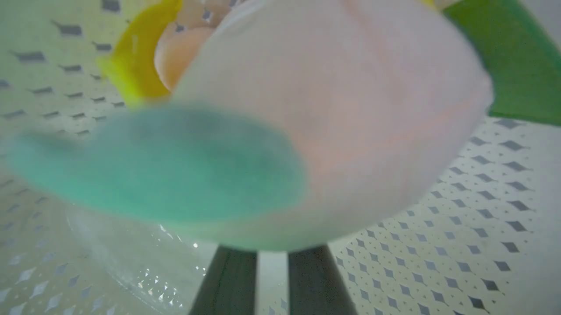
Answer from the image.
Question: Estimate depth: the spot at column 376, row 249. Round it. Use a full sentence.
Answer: From the lens, the spot at column 376, row 249 is about 18 cm away.

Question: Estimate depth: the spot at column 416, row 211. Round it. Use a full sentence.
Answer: From the lens, the spot at column 416, row 211 is about 17 cm away.

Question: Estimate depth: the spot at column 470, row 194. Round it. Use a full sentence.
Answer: From the lens, the spot at column 470, row 194 is about 13 cm away.

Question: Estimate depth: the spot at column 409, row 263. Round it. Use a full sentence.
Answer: From the lens, the spot at column 409, row 263 is about 16 cm away.

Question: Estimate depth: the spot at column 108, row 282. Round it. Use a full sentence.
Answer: From the lens, the spot at column 108, row 282 is about 16 cm away.

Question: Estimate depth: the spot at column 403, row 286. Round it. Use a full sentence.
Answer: From the lens, the spot at column 403, row 286 is about 15 cm away.

